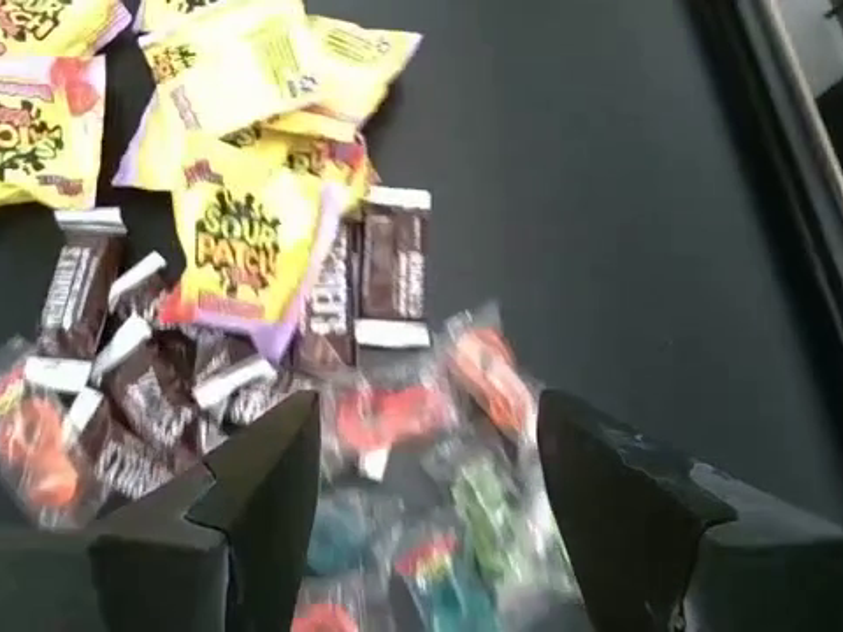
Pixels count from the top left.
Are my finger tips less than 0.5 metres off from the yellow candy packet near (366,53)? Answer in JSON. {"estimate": true}
